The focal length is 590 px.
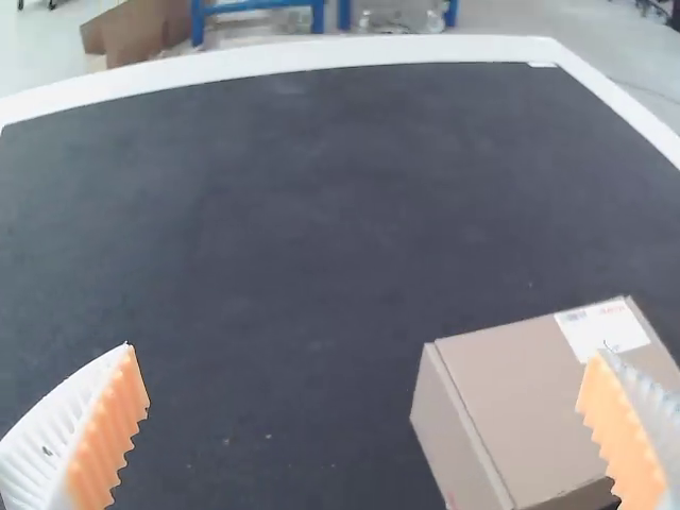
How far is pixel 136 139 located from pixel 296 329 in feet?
1.34

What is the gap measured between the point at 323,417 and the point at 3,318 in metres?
0.34

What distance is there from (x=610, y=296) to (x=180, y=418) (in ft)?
1.40

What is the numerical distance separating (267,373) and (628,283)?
0.39 metres

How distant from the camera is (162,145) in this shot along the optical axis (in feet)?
2.36

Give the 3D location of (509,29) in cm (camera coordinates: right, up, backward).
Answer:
(91.7, 151.7, -339.1)

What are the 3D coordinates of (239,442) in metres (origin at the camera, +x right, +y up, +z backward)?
(-0.095, -0.132, -0.411)

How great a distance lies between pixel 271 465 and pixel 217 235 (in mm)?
273

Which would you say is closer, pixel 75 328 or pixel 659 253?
pixel 75 328

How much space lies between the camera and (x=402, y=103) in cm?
84.6

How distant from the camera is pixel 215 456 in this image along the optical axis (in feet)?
1.31

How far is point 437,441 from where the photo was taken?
383 millimetres

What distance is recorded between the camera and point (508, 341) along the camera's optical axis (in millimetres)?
382

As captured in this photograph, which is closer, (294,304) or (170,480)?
(170,480)

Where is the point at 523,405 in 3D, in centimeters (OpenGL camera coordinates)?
(9.7, -8.7, -34.4)

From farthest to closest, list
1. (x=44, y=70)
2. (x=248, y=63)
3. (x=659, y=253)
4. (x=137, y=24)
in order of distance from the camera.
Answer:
(x=44, y=70)
(x=137, y=24)
(x=248, y=63)
(x=659, y=253)

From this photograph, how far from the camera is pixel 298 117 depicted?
789 millimetres

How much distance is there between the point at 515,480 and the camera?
0.997 feet

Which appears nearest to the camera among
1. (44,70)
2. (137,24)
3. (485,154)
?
(485,154)

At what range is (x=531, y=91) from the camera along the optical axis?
946mm

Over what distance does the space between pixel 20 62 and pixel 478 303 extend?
3.58 meters

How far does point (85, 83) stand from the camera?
888mm
